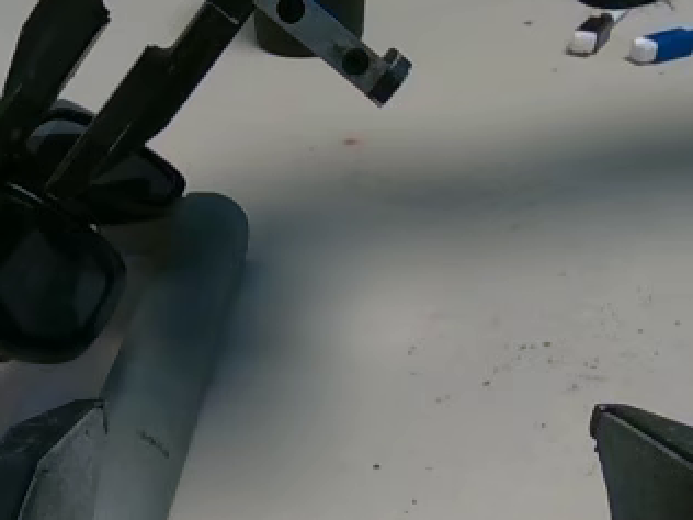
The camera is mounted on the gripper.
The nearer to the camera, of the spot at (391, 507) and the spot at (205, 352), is the spot at (391, 507).
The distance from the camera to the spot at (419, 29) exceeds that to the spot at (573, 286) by 195 millimetres.
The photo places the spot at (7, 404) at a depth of 243 millimetres.
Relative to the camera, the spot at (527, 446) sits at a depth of 230 millimetres.
